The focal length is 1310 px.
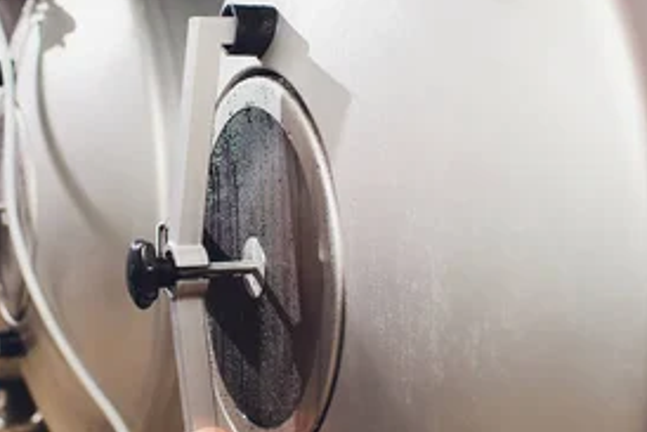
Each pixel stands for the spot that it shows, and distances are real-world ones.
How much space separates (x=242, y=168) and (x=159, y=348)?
0.53 m

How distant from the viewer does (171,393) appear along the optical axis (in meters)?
1.68

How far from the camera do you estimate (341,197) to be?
1.00 metres

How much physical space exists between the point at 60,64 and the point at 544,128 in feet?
3.63

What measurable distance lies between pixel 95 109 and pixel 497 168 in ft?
3.09

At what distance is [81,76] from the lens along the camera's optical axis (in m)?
1.74

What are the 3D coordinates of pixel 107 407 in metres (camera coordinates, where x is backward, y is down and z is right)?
(-1.37, 0.20, -0.23)

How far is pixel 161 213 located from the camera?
5.11 feet

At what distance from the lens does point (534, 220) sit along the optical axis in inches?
32.8

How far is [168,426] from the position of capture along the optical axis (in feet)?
5.63

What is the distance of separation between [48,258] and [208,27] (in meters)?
0.80

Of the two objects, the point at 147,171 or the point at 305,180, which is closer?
the point at 305,180

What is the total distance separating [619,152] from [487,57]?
0.13 m

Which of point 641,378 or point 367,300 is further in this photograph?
point 367,300

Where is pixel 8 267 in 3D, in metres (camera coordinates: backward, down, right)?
(-2.12, 0.09, -0.52)

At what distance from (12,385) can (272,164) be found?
2.26 m

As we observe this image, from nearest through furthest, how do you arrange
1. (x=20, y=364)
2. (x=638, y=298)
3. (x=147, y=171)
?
(x=638, y=298) → (x=147, y=171) → (x=20, y=364)

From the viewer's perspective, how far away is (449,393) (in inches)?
35.3

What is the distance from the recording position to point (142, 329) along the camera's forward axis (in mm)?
1655

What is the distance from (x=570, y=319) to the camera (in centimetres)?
81

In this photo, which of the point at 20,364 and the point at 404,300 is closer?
the point at 404,300

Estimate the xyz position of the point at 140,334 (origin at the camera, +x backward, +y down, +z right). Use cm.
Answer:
(-166, 15, -23)

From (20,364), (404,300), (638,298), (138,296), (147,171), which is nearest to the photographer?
(638,298)
